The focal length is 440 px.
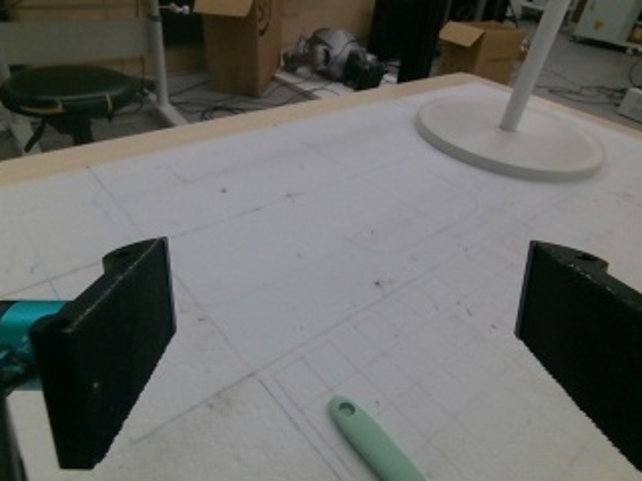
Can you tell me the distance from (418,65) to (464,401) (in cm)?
141.8

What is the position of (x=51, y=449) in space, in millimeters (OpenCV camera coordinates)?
(-114, 89, 178)

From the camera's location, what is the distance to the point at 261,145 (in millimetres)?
435

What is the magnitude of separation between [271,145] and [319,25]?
289.7 cm

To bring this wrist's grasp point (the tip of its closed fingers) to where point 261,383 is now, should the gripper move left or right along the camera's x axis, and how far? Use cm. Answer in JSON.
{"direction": "left", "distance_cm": 3.5}

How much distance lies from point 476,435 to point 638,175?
41.5 cm

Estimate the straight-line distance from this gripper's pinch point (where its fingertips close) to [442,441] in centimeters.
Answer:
13.6

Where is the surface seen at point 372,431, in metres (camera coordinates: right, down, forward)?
(0.023, 0.088, 0.201)

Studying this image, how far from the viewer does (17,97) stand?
3.143 feet

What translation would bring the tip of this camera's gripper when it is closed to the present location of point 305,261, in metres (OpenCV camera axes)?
(-0.015, 0.007, 0.185)

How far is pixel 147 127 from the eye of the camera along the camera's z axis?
1876 millimetres

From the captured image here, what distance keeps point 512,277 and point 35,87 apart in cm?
112.9

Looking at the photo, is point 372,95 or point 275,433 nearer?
point 275,433

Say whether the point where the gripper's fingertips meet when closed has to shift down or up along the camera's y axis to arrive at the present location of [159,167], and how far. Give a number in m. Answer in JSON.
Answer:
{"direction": "up", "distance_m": 0.072}

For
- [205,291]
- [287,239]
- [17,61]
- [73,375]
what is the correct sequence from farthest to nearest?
[17,61], [287,239], [205,291], [73,375]

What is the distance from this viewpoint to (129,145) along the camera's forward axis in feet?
1.33

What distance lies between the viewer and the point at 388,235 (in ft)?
1.10

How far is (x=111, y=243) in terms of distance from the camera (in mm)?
289

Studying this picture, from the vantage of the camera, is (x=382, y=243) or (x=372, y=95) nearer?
(x=382, y=243)

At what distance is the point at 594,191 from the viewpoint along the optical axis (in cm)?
43.6

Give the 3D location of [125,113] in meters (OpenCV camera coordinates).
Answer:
(-0.904, -0.589, 1.970)

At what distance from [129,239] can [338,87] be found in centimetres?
236.8

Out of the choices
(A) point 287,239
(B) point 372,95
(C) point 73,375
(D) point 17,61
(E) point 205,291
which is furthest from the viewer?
(D) point 17,61

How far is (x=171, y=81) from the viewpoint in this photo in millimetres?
2383

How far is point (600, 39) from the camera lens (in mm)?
4572

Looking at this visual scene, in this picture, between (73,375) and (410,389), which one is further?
(410,389)

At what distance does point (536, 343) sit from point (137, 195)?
314 mm
